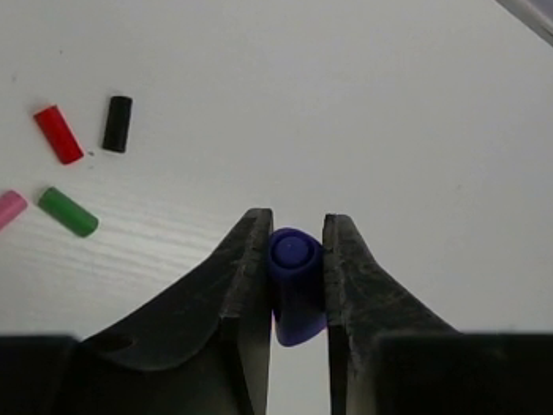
The small blue-purple pen cap near (293, 281) appears at a camera distance of 124mm.
Looking through the camera, the point at (338, 232) is about 125mm away.
Between the point at (337, 313) and the point at (40, 209), the one that lies farther from the camera is the point at (40, 209).
The estimated depth of the point at (454, 127) from the camera is 530mm.
The z-distance from the camera to the point at (195, 10) is 379mm.
Measured from the camera, the point at (477, 92) sits behind the point at (199, 182) by 172mm.
Going straight from the point at (337, 313) to the small blue-purple pen cap near (293, 281) covers 38mm.
